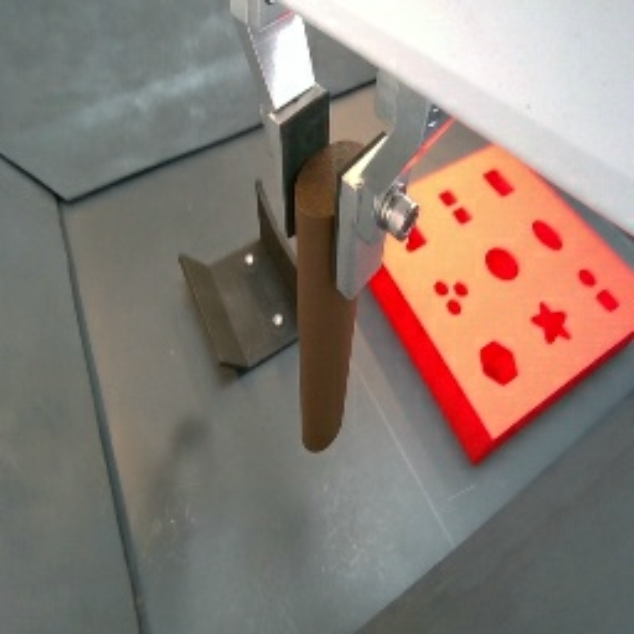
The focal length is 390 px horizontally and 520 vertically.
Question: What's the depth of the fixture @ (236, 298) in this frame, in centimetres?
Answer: 43.8 cm

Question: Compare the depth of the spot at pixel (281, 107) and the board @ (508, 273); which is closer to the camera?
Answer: The spot at pixel (281, 107)

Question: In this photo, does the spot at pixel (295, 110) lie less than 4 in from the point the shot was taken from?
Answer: No

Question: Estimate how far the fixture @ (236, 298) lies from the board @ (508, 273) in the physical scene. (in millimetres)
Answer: 295 mm

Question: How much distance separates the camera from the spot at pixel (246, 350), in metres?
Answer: 0.409 m

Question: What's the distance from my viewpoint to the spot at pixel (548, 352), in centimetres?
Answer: 35.9 cm

